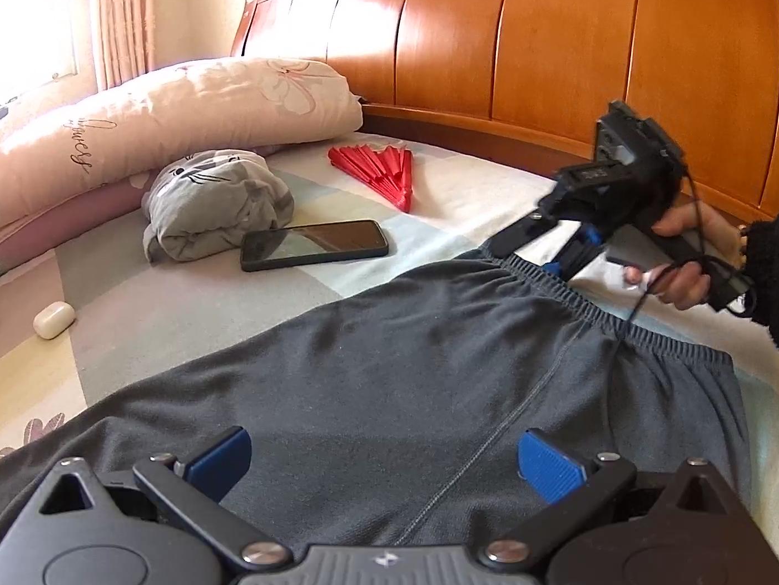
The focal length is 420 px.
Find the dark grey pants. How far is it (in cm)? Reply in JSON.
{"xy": [391, 359], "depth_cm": 29.7}
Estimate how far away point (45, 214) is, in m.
0.471
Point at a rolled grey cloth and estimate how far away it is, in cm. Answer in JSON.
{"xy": [218, 209], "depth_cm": 42.3}
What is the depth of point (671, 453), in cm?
21.9
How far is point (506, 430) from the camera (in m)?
0.238
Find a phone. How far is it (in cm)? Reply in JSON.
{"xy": [316, 245], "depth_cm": 43.8}
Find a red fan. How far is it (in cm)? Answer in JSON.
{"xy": [380, 170], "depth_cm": 60.5}
